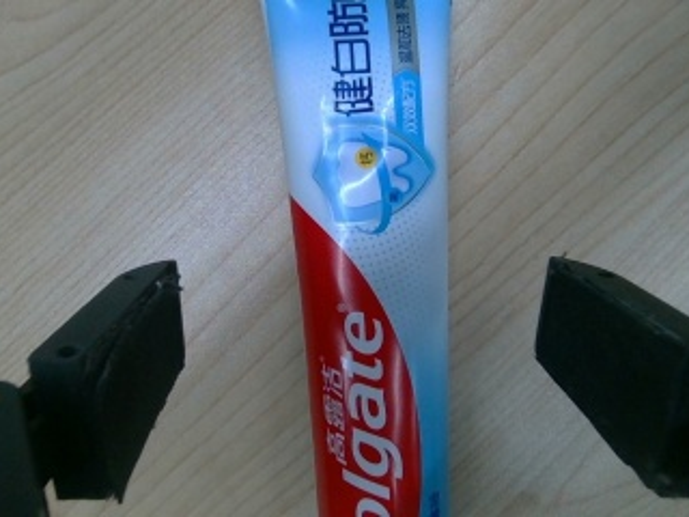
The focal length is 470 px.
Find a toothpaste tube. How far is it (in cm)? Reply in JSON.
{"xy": [358, 48], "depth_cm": 12.2}
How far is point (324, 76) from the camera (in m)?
0.12
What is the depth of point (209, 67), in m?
0.14
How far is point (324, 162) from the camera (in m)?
0.12
